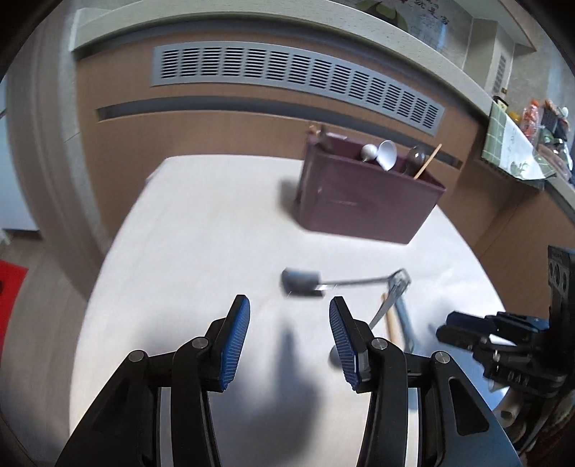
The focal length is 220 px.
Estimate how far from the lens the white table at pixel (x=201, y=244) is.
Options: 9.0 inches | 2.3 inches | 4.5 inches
9.0 inches

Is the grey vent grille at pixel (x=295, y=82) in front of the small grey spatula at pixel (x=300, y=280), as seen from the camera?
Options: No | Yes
No

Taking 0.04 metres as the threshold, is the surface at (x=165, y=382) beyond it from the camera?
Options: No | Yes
Yes

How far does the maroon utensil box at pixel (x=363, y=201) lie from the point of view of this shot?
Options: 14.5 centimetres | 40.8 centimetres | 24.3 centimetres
24.3 centimetres

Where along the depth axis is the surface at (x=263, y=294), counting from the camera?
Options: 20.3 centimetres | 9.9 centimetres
20.3 centimetres

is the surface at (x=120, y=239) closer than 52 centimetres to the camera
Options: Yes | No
Yes

